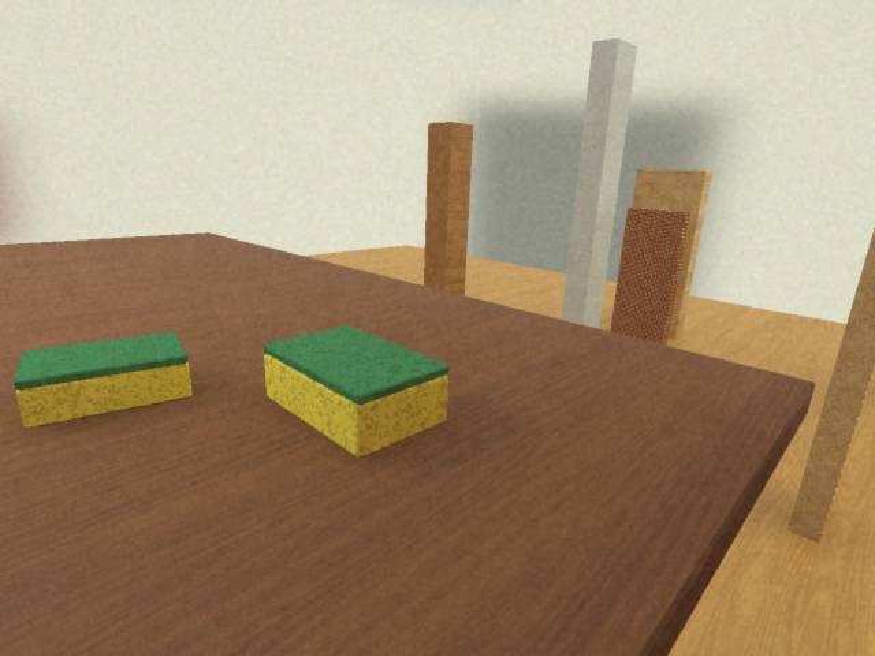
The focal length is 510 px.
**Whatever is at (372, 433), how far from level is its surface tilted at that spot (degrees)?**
90

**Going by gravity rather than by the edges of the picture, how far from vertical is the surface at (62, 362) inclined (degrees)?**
90

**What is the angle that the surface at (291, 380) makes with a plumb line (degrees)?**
1

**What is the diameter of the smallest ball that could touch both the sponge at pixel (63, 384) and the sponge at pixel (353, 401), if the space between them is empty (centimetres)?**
5

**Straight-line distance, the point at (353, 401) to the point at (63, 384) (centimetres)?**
18

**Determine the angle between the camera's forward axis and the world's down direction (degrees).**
73

